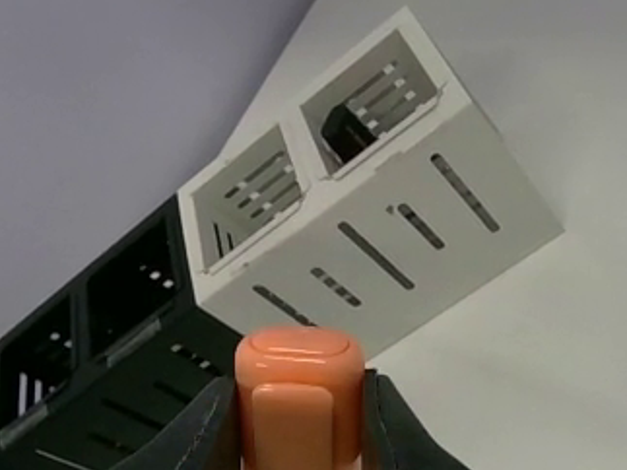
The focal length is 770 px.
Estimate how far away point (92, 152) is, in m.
0.70
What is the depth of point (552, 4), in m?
0.57
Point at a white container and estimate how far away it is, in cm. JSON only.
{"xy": [385, 237], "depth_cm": 43.3}
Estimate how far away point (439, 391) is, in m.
0.47
